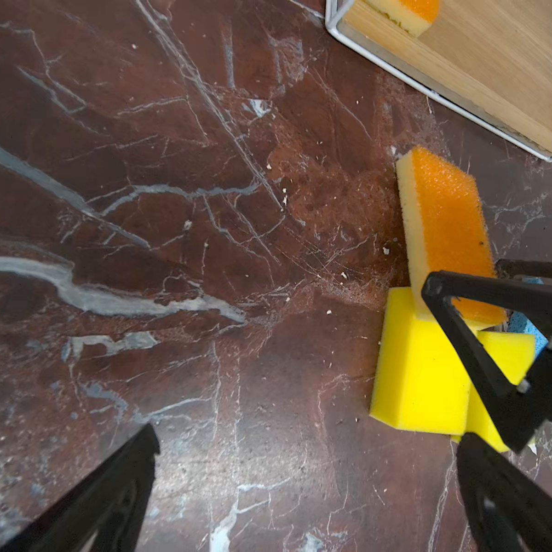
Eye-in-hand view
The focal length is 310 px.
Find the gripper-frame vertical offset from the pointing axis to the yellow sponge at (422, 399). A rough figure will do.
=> down: 0.07 m
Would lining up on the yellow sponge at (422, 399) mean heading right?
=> yes
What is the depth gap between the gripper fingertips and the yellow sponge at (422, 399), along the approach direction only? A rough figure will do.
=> 0.09 m
